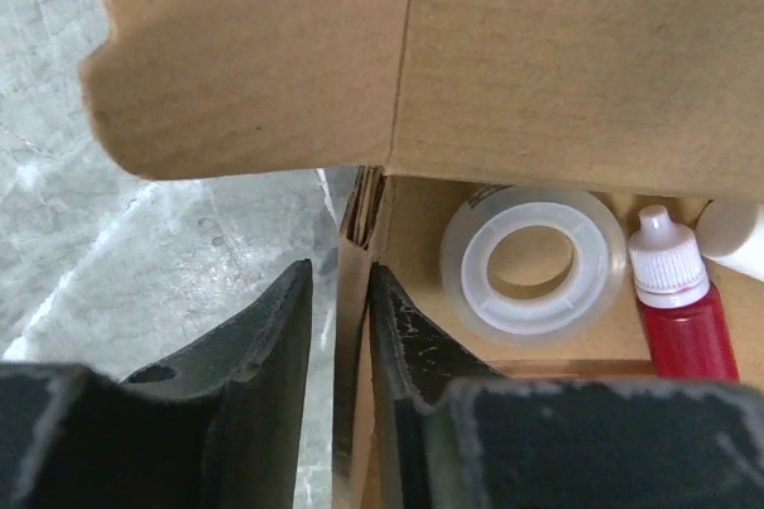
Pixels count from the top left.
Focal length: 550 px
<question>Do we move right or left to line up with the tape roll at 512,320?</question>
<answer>Right for the tape roll at 512,320.</answer>
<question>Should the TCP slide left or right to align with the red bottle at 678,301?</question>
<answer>Right, no doubt.</answer>
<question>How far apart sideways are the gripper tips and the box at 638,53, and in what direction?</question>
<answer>Just about 48 mm right.</answer>
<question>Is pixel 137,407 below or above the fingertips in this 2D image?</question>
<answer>In the 2D image, pixel 137,407 is below the fingertips.</answer>
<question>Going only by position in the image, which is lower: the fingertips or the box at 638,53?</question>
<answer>The fingertips are lower in the image.</answer>
